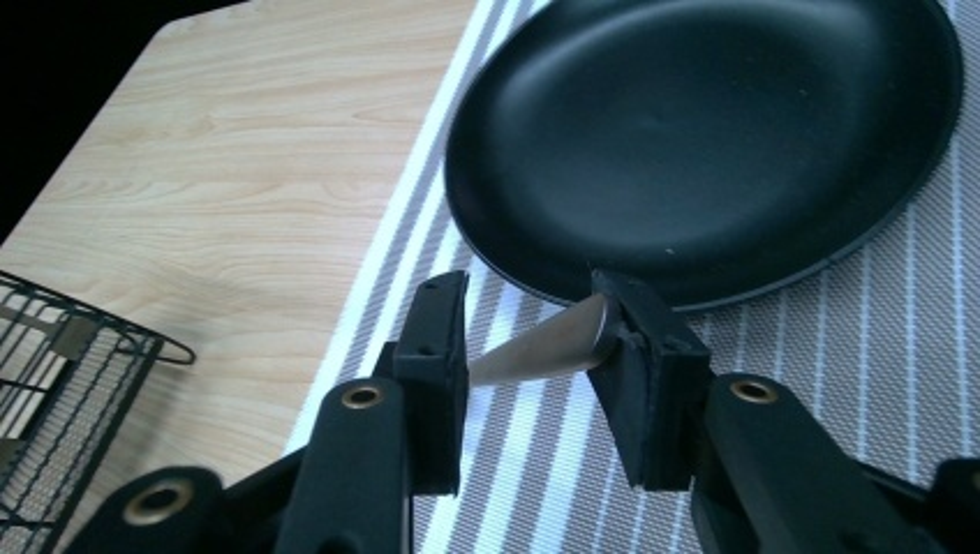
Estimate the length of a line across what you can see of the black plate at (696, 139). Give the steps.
Actual size ≈ 20.0 cm
Opposite edges: (447, 154), (941, 154)
Size in pixels = 941 − 447 = 494 px
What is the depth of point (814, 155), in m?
0.201
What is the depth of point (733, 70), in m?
0.237
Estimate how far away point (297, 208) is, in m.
0.342
